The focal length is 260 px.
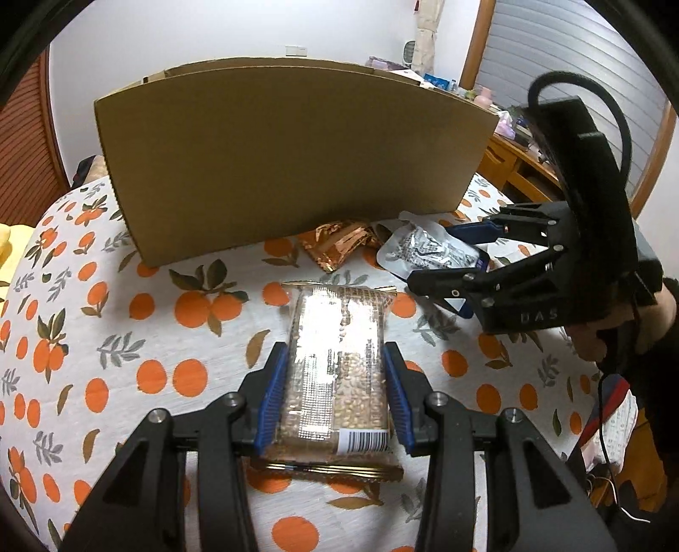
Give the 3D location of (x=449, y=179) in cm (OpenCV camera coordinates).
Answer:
(10.5, -9.7, 21.7)

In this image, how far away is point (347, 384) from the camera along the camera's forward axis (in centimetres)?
10.2

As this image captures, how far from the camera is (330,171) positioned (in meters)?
0.16

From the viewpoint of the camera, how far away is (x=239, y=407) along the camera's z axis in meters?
0.07

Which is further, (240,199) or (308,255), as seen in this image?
(308,255)

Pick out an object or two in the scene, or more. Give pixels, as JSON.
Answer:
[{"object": "clear grain packet", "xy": [335, 361]}]

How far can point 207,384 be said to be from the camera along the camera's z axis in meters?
0.11

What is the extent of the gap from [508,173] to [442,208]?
118.3 centimetres

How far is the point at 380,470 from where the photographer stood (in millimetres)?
93

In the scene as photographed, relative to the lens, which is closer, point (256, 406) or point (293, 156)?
point (256, 406)

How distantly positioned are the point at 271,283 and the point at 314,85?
4.77 inches

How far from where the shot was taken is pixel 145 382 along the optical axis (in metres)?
0.10

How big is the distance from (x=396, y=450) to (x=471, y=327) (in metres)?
0.10

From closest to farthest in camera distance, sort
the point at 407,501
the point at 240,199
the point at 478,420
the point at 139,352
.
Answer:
1. the point at 478,420
2. the point at 407,501
3. the point at 139,352
4. the point at 240,199

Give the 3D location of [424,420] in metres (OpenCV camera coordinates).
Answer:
(0.027, 0.043, 0.069)

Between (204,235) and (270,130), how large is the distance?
0.08m

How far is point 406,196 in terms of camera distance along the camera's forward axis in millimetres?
213

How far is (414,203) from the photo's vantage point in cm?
22.6
